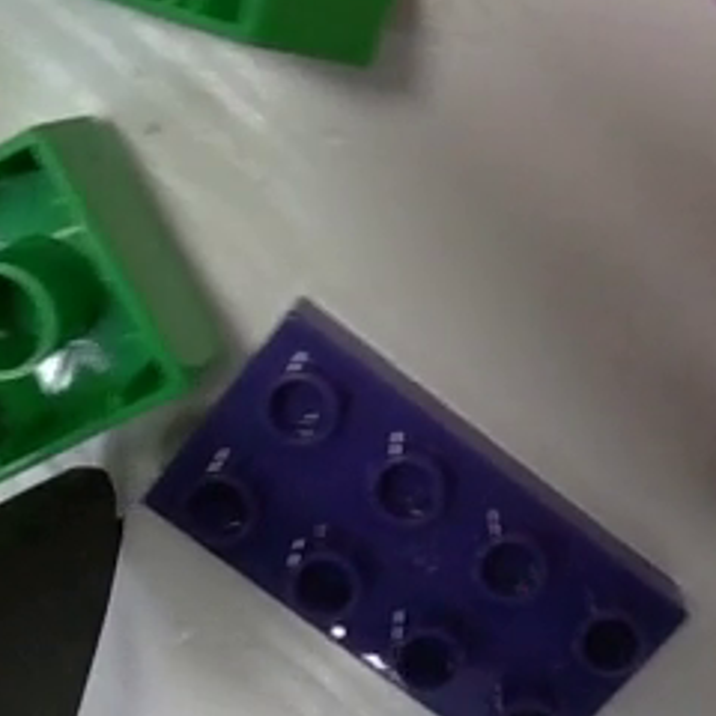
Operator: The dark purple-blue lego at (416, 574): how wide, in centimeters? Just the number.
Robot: 3.2
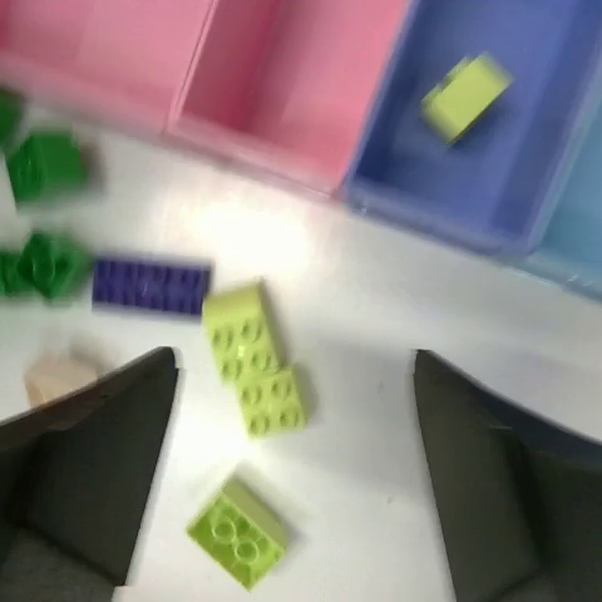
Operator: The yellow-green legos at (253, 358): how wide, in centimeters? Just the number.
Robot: 3.3
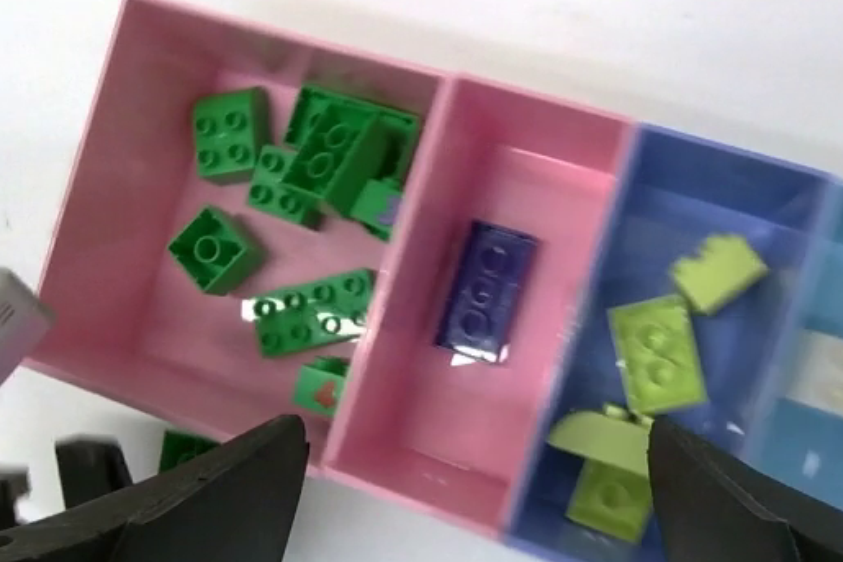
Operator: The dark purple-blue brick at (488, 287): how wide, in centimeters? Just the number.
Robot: 3.2
